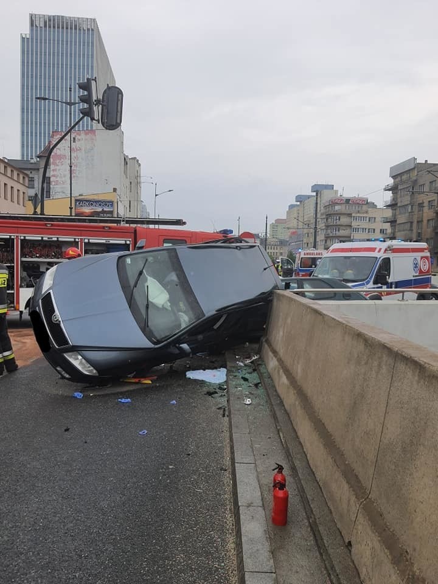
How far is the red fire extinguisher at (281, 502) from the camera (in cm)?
283.8
